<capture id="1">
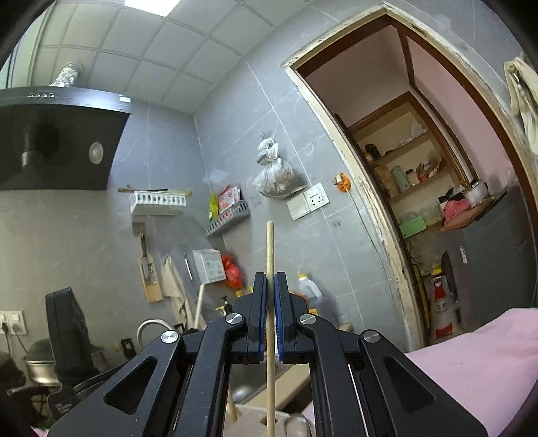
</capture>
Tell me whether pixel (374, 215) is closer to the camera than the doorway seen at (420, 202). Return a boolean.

True

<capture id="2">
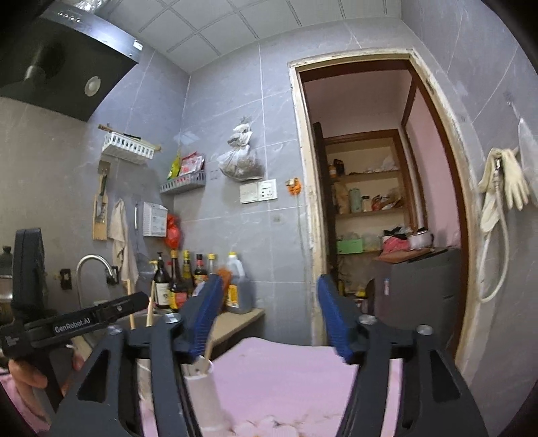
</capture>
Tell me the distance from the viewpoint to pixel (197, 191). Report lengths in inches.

Approximately 39.7 inches

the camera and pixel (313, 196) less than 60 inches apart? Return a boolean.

True

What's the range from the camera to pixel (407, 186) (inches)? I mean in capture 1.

Approximately 59.9 inches

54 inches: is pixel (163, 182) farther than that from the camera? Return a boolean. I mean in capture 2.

False

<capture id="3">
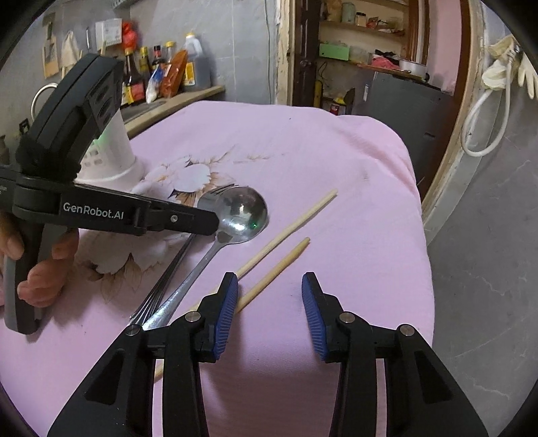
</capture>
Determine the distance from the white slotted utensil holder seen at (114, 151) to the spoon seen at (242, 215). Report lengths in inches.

Approximately 7.0 inches

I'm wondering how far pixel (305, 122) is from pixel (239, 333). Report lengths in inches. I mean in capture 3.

Approximately 12.4 inches

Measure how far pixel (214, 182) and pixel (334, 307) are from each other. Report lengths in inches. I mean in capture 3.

Approximately 6.7 inches

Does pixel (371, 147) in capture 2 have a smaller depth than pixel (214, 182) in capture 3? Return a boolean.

False

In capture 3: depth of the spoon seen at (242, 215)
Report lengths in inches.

Approximately 6.0 inches

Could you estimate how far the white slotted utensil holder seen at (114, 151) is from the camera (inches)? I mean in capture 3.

Approximately 7.0 inches

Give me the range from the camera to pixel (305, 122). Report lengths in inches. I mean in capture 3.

Approximately 12.1 inches

